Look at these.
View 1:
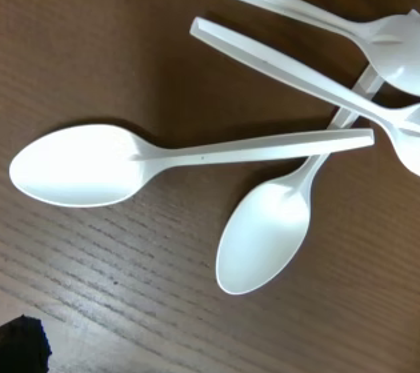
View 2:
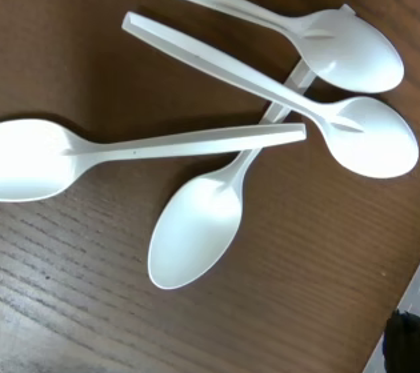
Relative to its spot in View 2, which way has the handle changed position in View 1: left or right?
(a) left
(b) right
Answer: b
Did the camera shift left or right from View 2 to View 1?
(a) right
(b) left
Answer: b
